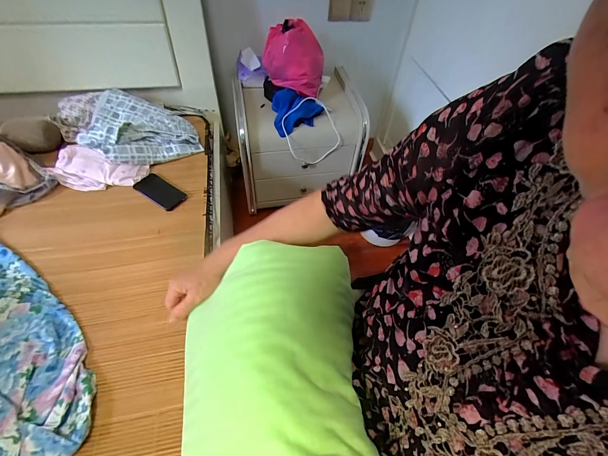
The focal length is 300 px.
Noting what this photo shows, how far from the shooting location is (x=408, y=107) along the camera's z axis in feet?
4.381

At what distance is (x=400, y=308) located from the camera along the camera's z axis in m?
0.286

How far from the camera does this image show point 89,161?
2.861 feet

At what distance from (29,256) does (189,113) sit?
26.31 inches

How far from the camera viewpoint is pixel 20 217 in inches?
31.14

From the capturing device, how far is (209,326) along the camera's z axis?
0.382 meters

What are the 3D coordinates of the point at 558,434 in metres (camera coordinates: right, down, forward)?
(0.154, 0.125, 0.181)

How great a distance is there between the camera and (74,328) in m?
0.624

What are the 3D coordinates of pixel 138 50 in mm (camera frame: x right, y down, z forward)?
(-528, -565, 953)

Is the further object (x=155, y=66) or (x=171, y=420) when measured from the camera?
(x=155, y=66)

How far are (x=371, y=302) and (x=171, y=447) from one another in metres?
0.449

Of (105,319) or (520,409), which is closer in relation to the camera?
(520,409)

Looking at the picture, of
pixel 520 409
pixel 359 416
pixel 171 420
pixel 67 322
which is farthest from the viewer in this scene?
pixel 67 322

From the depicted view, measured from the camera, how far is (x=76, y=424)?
0.510m

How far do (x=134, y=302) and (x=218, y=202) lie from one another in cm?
37.3

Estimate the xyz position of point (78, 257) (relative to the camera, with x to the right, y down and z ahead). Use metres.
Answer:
(-0.553, 0.072, 0.732)

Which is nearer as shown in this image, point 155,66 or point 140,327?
point 140,327

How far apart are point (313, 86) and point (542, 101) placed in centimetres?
103.0

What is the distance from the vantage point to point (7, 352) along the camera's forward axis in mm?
567

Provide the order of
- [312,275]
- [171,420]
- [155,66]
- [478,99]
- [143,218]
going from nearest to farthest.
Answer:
[478,99] < [312,275] < [171,420] < [143,218] < [155,66]

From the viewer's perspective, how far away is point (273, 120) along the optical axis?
1.081 metres

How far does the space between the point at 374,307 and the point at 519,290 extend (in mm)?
146

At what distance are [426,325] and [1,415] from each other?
68.8cm
